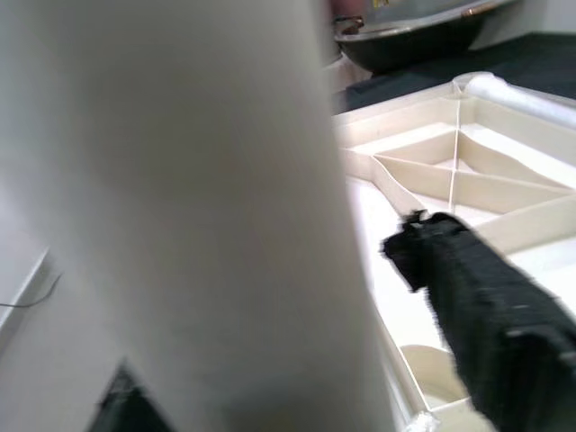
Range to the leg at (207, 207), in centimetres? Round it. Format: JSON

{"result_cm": 5}

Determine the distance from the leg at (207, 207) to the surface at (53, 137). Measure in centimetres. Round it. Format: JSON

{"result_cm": 2}

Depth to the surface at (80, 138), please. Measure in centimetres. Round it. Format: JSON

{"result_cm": 5}

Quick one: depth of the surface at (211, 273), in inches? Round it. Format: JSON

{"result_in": 2}

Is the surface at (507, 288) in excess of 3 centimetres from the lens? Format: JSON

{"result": true}

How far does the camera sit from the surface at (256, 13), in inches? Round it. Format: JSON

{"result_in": 2}

